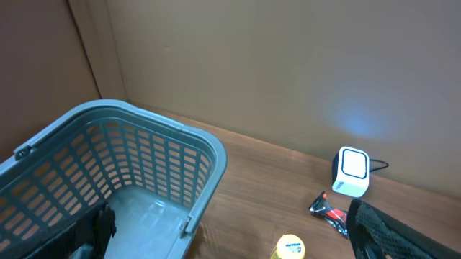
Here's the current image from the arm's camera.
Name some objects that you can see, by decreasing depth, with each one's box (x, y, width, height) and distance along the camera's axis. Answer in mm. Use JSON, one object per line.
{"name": "white cube speaker", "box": [332, 147, 38, 50], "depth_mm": 675}
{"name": "red black snack wrapper", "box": [309, 191, 40, 47], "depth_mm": 624}
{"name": "gray plastic basket", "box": [0, 100, 227, 158], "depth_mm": 535}

